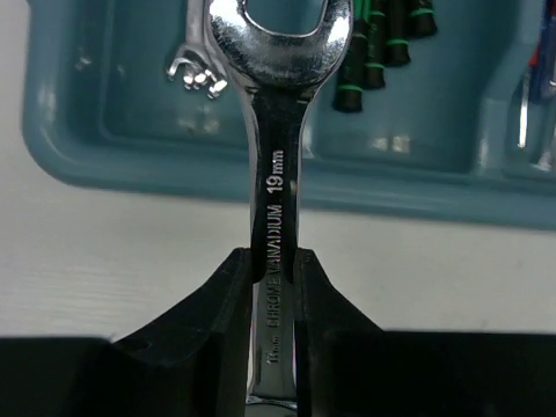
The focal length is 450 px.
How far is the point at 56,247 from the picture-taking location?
298 mm

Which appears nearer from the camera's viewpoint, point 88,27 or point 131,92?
point 88,27

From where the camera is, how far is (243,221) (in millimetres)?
312

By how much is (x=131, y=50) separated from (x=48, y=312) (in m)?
0.178

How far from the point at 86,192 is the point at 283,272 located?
0.693ft

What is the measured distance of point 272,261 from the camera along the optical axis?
13.1 cm

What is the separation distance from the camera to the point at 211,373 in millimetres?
67

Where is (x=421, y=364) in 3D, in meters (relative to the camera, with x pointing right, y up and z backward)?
(0.010, -0.011, -0.032)

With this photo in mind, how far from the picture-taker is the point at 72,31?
213 millimetres

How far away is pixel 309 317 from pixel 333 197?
0.148m

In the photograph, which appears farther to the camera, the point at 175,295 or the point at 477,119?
the point at 175,295

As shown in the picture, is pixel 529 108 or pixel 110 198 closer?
pixel 110 198

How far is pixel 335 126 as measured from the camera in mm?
308

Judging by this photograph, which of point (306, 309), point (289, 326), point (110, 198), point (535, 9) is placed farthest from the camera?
point (110, 198)

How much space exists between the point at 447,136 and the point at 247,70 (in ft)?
0.747

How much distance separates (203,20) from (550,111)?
10.17 inches

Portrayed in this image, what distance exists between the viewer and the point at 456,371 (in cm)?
3.2

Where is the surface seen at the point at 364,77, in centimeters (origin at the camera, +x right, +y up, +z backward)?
(5.8, 8.8, -30.1)

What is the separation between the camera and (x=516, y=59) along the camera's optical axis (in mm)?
262

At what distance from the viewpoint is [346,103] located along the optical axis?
298 millimetres

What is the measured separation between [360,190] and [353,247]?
0.099 metres

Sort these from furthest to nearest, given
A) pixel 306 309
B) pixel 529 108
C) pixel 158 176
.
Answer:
pixel 529 108, pixel 158 176, pixel 306 309

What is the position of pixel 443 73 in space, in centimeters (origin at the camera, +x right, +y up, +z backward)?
(11.5, 9.4, -31.0)
